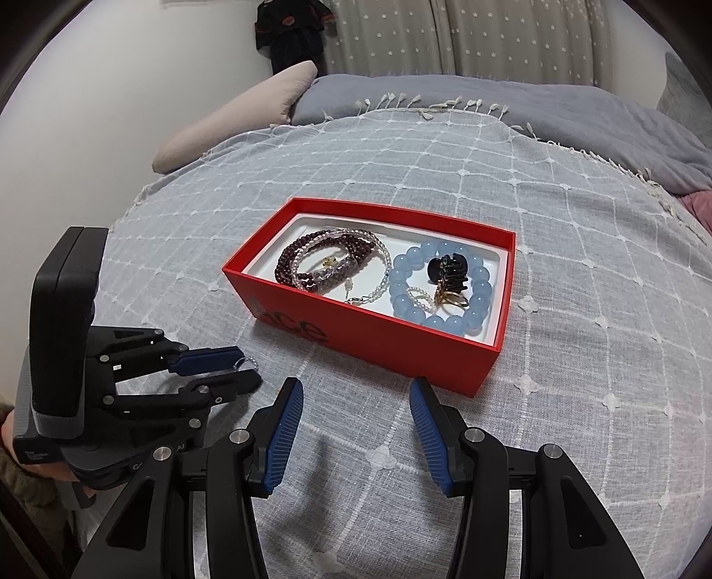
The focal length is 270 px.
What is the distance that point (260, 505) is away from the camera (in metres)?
0.13

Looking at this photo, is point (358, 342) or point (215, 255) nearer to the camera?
point (358, 342)

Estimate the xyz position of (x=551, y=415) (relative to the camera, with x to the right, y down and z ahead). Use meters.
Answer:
(0.118, 0.062, 0.128)

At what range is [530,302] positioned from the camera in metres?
0.18

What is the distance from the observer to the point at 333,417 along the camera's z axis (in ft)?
0.52

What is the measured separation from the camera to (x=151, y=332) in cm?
16.3

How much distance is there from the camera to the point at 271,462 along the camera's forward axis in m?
0.07

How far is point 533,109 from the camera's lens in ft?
1.33

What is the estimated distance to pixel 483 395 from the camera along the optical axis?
149 millimetres

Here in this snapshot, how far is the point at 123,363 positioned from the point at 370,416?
166 millimetres

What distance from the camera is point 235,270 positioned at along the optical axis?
181mm

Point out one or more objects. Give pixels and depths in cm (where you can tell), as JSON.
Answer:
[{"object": "blue bead bracelet", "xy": [414, 307]}, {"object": "beige pillow", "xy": [249, 112], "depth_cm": 62.8}]

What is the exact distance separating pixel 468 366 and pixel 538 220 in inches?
8.67

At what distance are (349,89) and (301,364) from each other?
815 mm

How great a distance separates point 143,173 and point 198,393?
1.57 m

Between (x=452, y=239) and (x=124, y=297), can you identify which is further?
(x=124, y=297)

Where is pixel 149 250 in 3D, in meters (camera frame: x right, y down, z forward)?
(-0.356, -0.107, 0.363)

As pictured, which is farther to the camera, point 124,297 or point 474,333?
point 124,297
